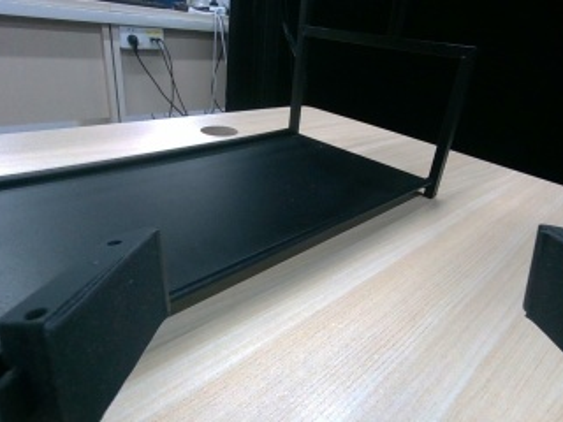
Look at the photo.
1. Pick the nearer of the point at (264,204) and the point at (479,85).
the point at (264,204)
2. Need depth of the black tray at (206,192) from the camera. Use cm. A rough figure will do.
33 cm
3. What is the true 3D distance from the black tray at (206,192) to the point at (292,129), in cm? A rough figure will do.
19 cm
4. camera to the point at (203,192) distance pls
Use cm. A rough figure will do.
33 cm
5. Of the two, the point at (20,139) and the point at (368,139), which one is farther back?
the point at (368,139)
